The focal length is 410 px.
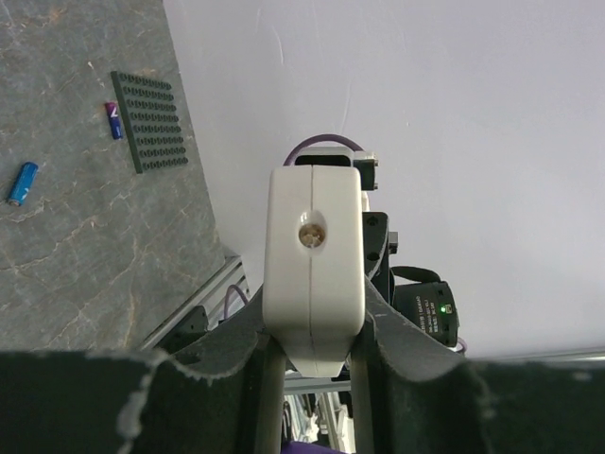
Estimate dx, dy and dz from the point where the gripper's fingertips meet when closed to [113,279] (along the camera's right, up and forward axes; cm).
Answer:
(-21.5, -3.9, 31.5)

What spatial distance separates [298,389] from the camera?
2.841 ft

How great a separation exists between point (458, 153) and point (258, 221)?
15.57 inches

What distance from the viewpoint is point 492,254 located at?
747 mm

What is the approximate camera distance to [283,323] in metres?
0.08

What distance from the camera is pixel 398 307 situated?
0.32 m

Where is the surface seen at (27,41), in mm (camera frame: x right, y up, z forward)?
(-259, 176, 396)

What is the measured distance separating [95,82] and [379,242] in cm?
40.7

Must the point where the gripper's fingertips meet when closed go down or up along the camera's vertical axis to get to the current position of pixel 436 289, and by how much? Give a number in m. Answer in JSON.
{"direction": "down", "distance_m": 0.032}

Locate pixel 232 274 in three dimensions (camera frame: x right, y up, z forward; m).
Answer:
(-0.133, -0.091, 0.785)

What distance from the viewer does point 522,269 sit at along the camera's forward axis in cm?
74.5

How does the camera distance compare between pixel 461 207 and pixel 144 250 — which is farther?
pixel 461 207

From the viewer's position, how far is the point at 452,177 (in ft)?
2.37

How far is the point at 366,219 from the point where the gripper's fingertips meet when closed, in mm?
125

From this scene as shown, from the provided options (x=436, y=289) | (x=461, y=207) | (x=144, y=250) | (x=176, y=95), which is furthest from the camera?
(x=461, y=207)

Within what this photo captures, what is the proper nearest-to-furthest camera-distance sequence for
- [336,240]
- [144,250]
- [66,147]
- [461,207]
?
[336,240]
[66,147]
[144,250]
[461,207]

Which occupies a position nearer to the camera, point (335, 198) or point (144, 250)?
point (335, 198)

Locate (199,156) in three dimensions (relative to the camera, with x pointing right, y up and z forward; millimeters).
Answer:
(-194, 134, 785)

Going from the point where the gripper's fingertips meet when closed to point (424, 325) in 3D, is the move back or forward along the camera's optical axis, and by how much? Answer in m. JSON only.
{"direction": "forward", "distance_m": 0.163}

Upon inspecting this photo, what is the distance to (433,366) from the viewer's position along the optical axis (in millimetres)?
66

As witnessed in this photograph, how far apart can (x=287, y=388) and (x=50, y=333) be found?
23.28 inches

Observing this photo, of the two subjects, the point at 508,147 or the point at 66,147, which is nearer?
the point at 66,147

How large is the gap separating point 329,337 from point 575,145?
0.77 m

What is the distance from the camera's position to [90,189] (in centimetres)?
44.9

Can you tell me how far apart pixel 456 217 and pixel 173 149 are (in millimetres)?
502

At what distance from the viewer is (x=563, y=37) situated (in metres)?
0.63

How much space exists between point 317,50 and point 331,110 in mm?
103
